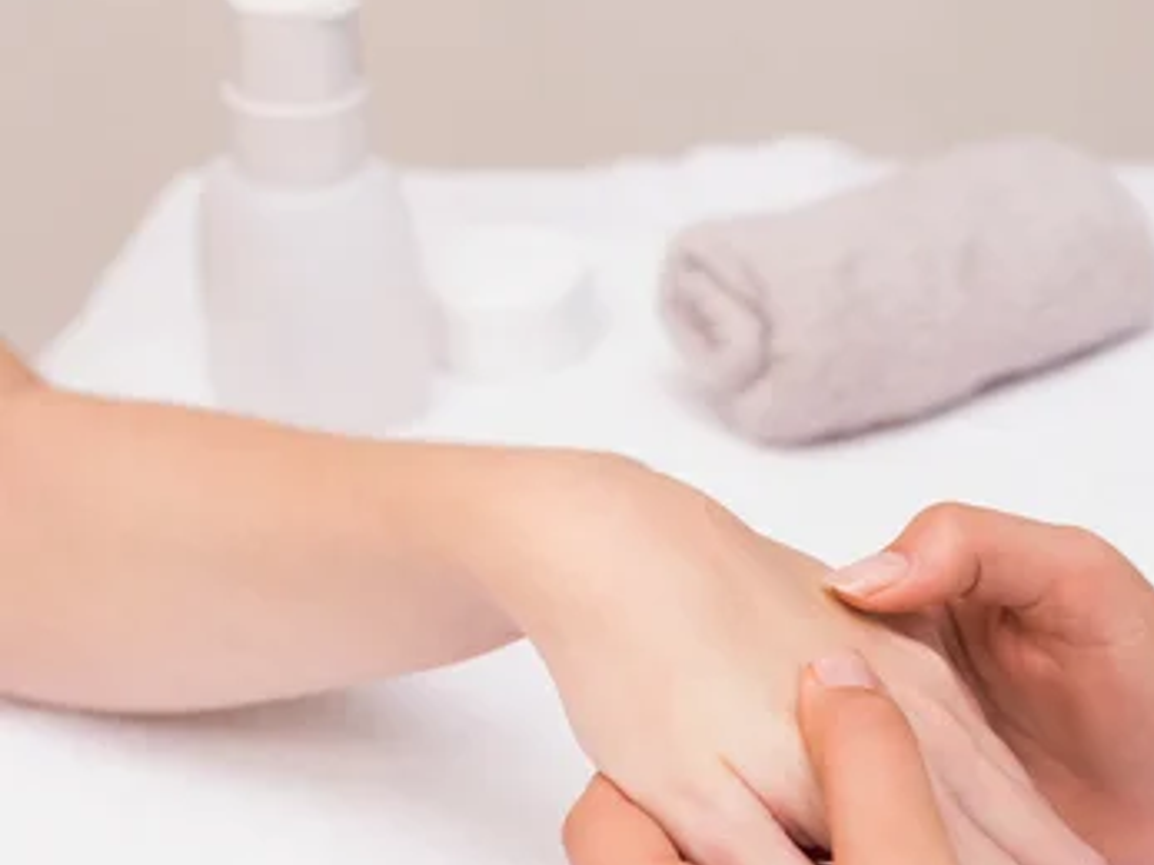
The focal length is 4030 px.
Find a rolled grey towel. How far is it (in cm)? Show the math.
Position in the image: (909, 287)
Endpoints: (676, 341), (1149, 227)
Apparent size = sqrt((1149 - 676)**2 + (341 - 227)**2) = 487 px
Real size ~ 15.8 cm
Distance from the camera = focal length * real size / apparent size = 4030 * 15.8 / 487 = 130.7 cm
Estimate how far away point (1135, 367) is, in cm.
135.3
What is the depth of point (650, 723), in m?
1.007
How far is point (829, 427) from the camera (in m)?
1.303
